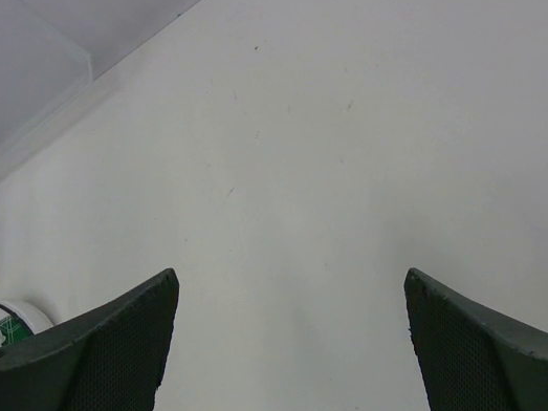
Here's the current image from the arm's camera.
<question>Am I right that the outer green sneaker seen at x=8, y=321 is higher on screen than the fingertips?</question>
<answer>no</answer>
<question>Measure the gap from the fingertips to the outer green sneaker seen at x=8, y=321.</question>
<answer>37.8 cm</answer>
